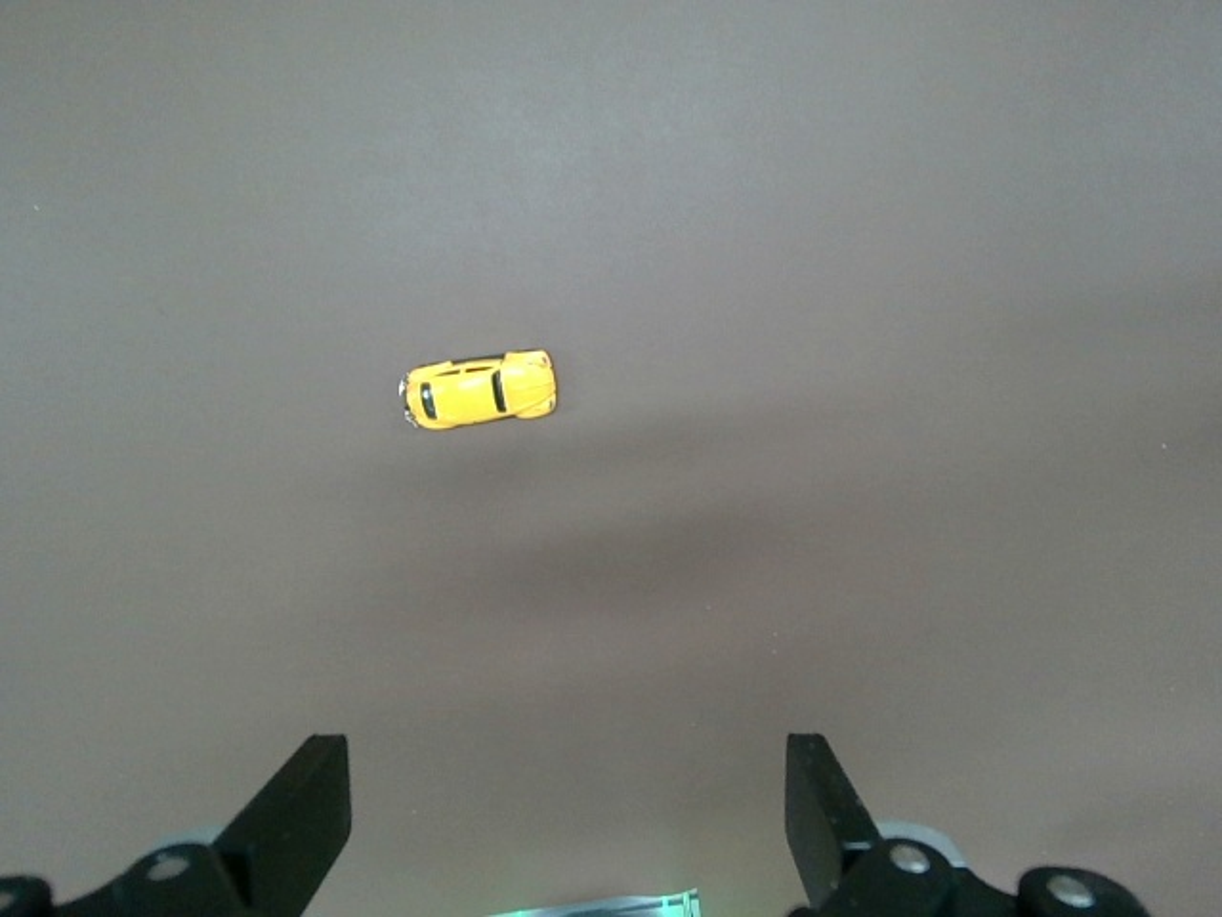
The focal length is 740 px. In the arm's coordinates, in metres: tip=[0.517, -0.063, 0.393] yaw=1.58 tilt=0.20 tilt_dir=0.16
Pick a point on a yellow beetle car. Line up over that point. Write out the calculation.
Yellow beetle car: pixel (478, 390)
Spot straight below the gripper: (585, 399)
Error right in the image: about -0.074 m
Error up in the image: about 0.014 m
Image right, in the arm's axes = (cos(yaw), sin(yaw)) = (cos(1.58), sin(1.58)) = (-0.009, 1.000)
Image up, in the arm's axes = (-sin(yaw), cos(yaw)) = (-1.000, -0.009)
Move = error right * image right + error up * image up = -0.074 * (-0.009, 1.000) + 0.014 * (-1.000, -0.009) = (-0.013, -0.074) m
Target = tip + move = (0.517, -0.063) + (-0.013, -0.074) = (0.504, -0.137) m
Distance to move = sqrt((-0.013)^2 + (-0.074)^2) = 0.075 m
Lined up before moving (within 0.02 m)? 0.075 >= 0.02, so no
